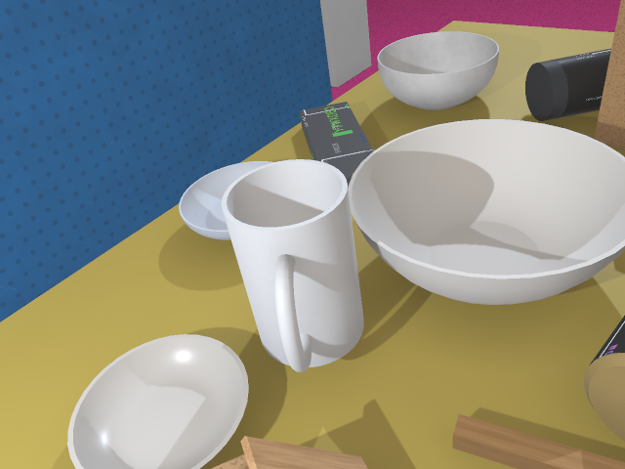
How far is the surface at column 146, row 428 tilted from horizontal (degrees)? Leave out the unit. 0
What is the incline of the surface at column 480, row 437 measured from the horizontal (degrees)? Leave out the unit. 2
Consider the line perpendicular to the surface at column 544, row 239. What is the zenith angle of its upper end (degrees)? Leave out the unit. 14
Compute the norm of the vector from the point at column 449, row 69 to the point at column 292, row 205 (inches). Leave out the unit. 15.7
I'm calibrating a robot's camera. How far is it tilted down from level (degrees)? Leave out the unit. 37
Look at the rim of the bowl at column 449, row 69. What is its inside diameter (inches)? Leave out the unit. 5.1
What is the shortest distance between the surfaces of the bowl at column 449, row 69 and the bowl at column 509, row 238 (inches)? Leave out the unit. 5.0
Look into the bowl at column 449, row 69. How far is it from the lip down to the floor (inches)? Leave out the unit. 2.0
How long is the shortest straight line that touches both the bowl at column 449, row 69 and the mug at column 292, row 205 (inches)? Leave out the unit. 10.6
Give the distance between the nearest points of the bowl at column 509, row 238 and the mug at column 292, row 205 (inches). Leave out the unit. 0.3
